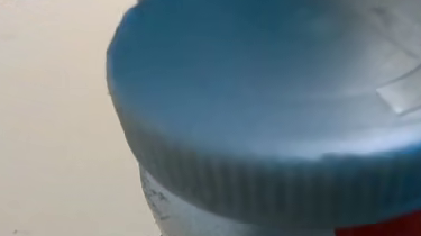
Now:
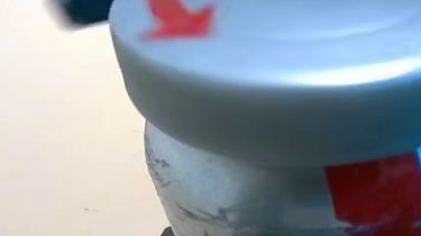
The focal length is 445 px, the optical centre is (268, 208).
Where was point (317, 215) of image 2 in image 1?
moved
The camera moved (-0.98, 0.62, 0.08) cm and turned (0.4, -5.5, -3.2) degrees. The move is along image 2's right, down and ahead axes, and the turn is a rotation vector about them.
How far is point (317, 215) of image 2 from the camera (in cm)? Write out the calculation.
In image 1: it moved, so can't triangulate
Depth ≈ 6.5 cm
